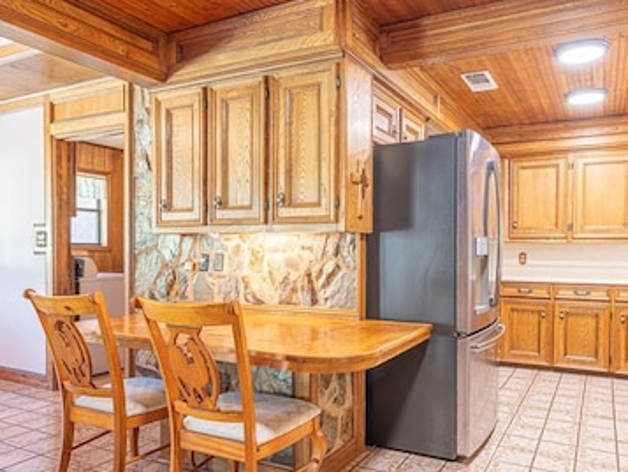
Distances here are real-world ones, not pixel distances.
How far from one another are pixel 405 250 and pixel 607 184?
3.16 m

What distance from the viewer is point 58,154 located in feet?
15.0

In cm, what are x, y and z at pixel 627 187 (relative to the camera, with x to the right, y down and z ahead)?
(317, -49, 473)

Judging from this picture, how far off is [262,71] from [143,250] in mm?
1573

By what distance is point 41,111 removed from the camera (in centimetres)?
466

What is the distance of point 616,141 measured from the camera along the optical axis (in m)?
4.75

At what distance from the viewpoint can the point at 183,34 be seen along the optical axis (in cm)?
331

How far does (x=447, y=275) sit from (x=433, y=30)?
1.47 meters

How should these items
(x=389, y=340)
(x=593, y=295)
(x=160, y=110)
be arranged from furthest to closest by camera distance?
1. (x=593, y=295)
2. (x=160, y=110)
3. (x=389, y=340)

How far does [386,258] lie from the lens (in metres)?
3.02

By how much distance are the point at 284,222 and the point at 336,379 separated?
0.94 m

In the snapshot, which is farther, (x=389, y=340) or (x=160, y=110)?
(x=160, y=110)

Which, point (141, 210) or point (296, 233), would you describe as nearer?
point (296, 233)

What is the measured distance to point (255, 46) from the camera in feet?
9.82

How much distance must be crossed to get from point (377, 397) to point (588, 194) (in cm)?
345

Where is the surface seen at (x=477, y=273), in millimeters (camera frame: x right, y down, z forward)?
(988, 229, 2872)

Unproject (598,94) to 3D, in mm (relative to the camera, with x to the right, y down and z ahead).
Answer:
(2417, -1193, 4010)

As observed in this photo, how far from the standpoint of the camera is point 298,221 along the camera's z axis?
2874mm

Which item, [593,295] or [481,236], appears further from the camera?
[593,295]

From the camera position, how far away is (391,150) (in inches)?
119

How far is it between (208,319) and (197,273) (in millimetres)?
1591

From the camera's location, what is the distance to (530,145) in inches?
203

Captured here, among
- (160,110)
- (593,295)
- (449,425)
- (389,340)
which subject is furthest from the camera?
(593,295)
